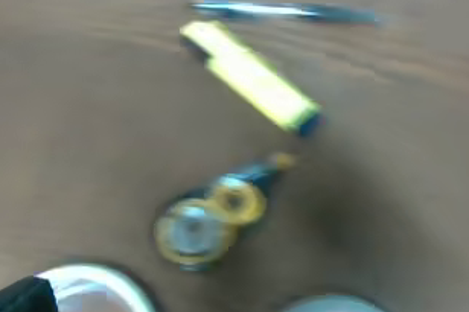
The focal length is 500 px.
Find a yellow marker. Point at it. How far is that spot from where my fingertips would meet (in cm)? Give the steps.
Where the fingertips would meet: at (275, 306), depth ≈ 9.5 cm
Yellow marker: at (235, 63), depth ≈ 34.3 cm
Forward = object depth - fingertip depth = 34.3 - 9.5 = 24.8 cm
Right of the fingertips ≈ -3.0 cm
Down from the fingertips ≈ -8.1 cm
Distance = sqrt(forward^2 + right^2 + down^2) = sqrt(24.8^2 + (-3.0)^2 + (-8.1)^2) = 26.3 cm
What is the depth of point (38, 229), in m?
0.289
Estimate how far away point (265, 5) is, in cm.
39.1
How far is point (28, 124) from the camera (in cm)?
32.7
